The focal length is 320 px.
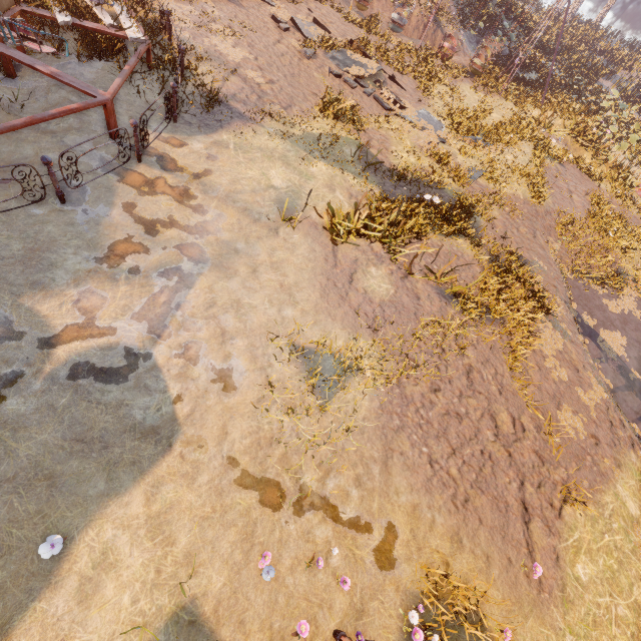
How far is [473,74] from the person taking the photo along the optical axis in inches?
875

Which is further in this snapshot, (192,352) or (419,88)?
(419,88)

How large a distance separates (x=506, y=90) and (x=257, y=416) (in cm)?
2637

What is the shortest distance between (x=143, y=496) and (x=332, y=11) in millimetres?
24191

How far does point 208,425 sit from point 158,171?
6.02m

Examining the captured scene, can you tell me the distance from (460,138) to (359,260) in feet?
35.7

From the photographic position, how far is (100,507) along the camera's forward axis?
4.16 meters

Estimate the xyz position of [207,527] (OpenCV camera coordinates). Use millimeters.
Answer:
(-1553, 2851, 4418)

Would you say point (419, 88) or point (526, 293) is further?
point (419, 88)

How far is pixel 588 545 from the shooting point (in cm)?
613

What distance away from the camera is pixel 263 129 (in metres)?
9.34

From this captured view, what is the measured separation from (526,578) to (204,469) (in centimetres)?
568

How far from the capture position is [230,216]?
749 cm

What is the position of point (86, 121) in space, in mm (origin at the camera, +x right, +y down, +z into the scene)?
(-5461, -4643, 7484)

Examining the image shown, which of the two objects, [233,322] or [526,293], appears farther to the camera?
[526,293]

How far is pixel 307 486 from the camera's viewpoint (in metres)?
5.10

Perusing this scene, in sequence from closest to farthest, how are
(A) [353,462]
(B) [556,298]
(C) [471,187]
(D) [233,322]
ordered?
(A) [353,462], (D) [233,322], (B) [556,298], (C) [471,187]

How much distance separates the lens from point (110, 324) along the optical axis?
537cm

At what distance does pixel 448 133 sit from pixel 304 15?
972cm

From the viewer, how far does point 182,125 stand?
338 inches

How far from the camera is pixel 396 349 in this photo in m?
6.80

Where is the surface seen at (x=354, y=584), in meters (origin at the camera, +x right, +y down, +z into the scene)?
(0.48, 3.80, 4.61)

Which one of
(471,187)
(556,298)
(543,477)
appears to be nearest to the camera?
(543,477)
